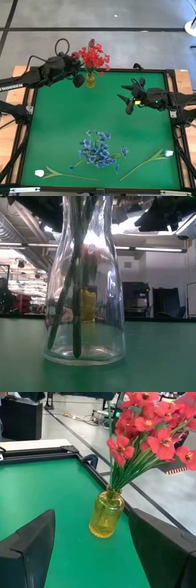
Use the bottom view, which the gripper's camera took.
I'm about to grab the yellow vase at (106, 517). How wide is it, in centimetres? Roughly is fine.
approx. 6 centimetres
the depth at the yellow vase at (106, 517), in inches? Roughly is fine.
approx. 15 inches
